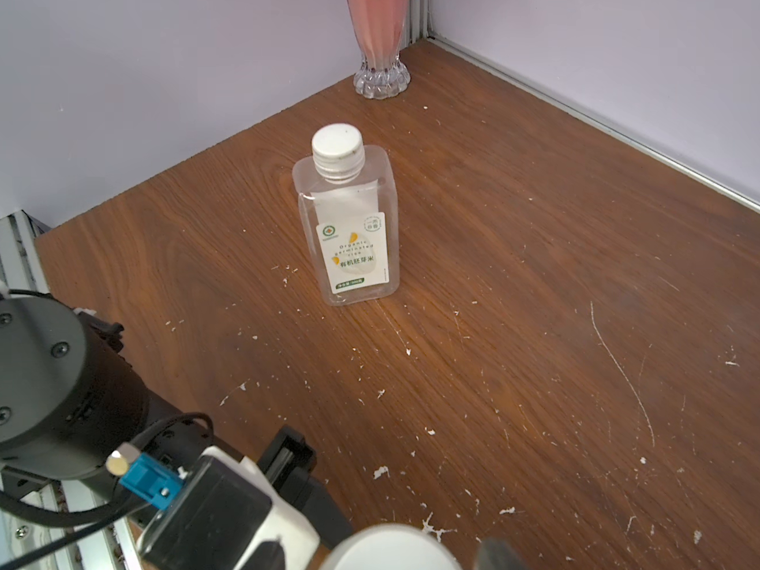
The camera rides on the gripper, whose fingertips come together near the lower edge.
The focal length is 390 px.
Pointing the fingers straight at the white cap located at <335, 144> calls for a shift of 25 mm left and 81 mm up.
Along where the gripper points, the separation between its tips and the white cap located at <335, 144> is 266 mm.
